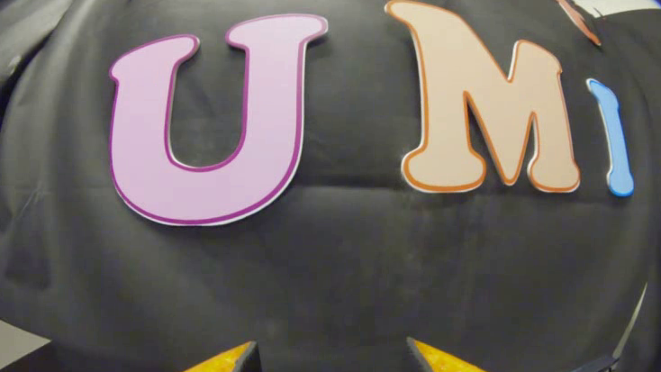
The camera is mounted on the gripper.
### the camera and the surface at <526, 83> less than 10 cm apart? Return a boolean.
false

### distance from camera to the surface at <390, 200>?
28 cm, roughly.

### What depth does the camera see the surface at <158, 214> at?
It's 26 cm away.

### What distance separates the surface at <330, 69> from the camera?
Somewhere near 29 cm.

